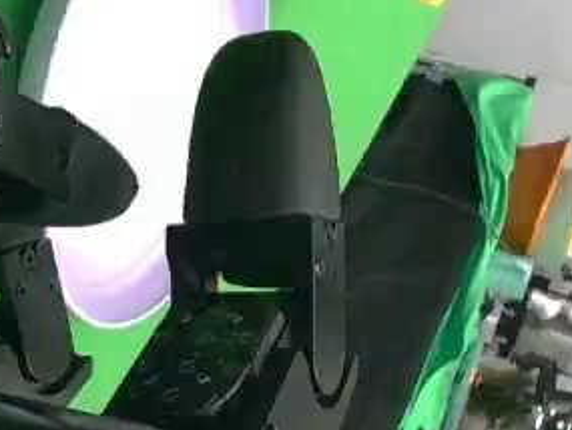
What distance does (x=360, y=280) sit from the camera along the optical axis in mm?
1142

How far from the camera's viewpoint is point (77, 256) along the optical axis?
0.989ft

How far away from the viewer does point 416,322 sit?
1.11m

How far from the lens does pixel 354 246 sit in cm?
117.6
